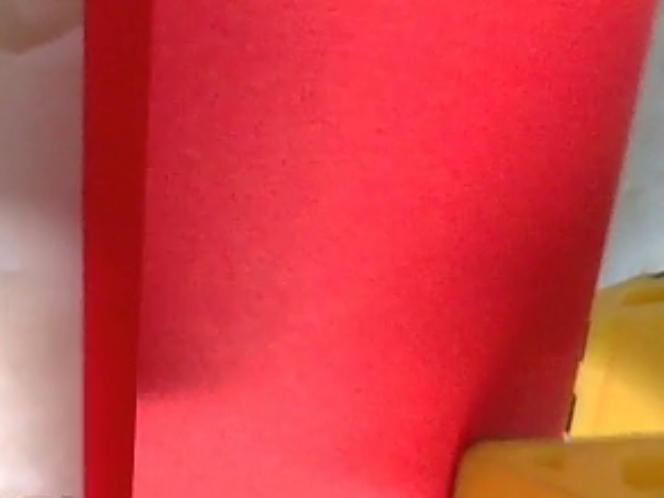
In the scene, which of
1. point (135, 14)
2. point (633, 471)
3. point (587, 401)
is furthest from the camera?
point (587, 401)

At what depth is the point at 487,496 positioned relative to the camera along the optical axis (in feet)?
0.424

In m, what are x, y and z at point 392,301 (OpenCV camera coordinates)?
(0.008, 0.007, 0.121)

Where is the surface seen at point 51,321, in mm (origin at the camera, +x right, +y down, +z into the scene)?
(-40, 10, 124)

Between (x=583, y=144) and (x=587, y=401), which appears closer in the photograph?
(x=583, y=144)

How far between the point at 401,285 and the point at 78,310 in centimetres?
4.6

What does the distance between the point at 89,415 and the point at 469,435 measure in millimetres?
56

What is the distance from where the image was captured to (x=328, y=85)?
0.107 m

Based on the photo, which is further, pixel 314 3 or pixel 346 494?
pixel 346 494

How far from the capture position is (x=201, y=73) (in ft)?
0.327

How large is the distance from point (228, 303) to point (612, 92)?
0.059 meters

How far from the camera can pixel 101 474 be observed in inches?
5.05

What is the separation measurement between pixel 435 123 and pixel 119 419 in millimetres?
57

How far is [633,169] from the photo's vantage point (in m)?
0.218

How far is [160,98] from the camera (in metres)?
0.099

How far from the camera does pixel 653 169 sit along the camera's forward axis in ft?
0.736

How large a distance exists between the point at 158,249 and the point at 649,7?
73 millimetres

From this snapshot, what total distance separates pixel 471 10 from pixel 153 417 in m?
0.064

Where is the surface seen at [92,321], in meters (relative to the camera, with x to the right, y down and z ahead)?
(-0.034, 0.010, 0.126)

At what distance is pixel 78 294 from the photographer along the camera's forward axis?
0.126 metres

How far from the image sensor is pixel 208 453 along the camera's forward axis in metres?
0.118

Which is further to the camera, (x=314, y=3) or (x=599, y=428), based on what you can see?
(x=599, y=428)

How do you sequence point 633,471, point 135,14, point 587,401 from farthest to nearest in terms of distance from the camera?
point 587,401 > point 633,471 > point 135,14
